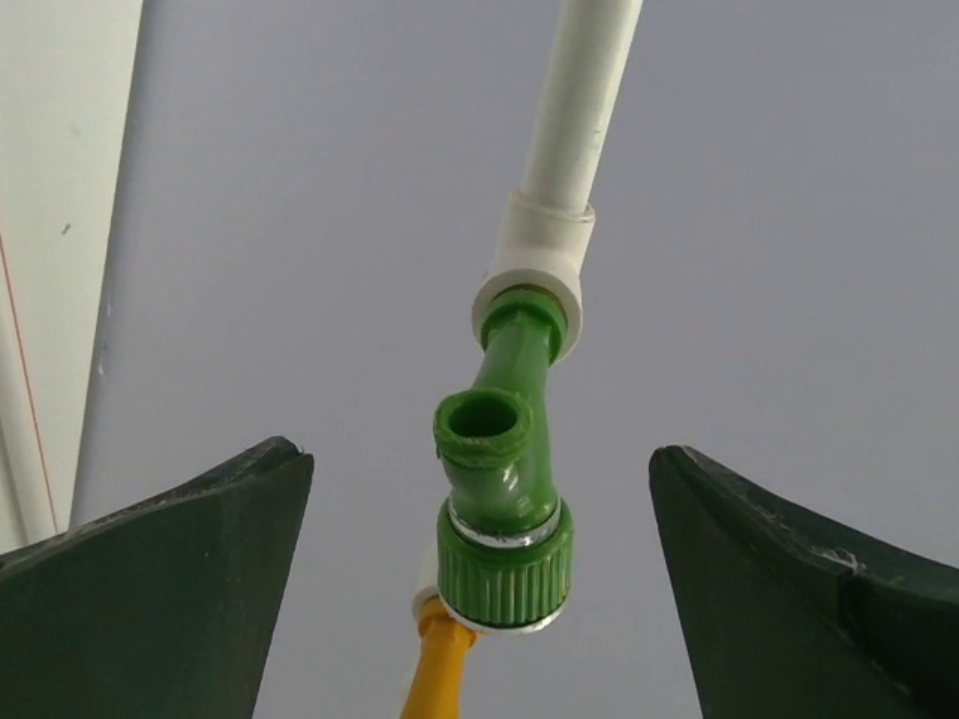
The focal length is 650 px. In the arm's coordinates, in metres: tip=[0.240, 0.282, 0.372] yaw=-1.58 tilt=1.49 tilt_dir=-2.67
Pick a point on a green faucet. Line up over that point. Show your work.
Green faucet: at (504, 502)
Spot straight below the gripper: (478, 435)
Offset right in the picture ≈ -0.010 m, after correcting for the viewing angle (in raw pixels, the point is right of the landing spot)
Offset up in the picture ≈ 0.010 m, after correcting for the viewing angle (in raw pixels, the point is below the landing spot)
Picture right, in the arm's axes = (cos(yaw), sin(yaw)) = (cos(-1.58), sin(-1.58)) = (-0.009, -1.000)
Picture up, in the arm's axes = (-sin(yaw), cos(yaw)) = (1.000, -0.009)
Move = offset right × picture right + offset up × picture up = -0.010 × (-0.009, -1.000) + 0.010 × (1.000, -0.009) = (0.010, 0.010) m
New position = tip + move = (0.240, 0.282) + (0.010, 0.010) = (0.250, 0.292) m
Distance to move = √(0.010² + 0.010²) = 0.014 m
Lined up before moving (within 0.02 m)? 0.014 < 0.02, so yes
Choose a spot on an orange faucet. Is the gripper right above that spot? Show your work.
Orange faucet: at (438, 682)
Spot straight below the gripper: (478, 435)
Offset right in the picture ≈ -0.143 m
Offset up in the picture ≈ -0.055 m
Picture right, in the arm's axes = (cos(yaw), sin(yaw)) = (cos(-1.58), sin(-1.58)) = (-0.009, -1.000)
Picture up, in the arm's axes = (-sin(yaw), cos(yaw)) = (1.000, -0.009)
Move = offset right × picture right + offset up × picture up = -0.143 × (-0.009, -1.000) + (-0.055) × (1.000, -0.009) = (-0.054, 0.143) m
New position = tip + move = (0.240, 0.282) + (-0.054, 0.143) = (0.186, 0.425) m
Distance to move = √((-0.054)² + 0.143²) = 0.153 m
Lined up (within 0.02 m)? 0.153 ≥ 0.02, so no
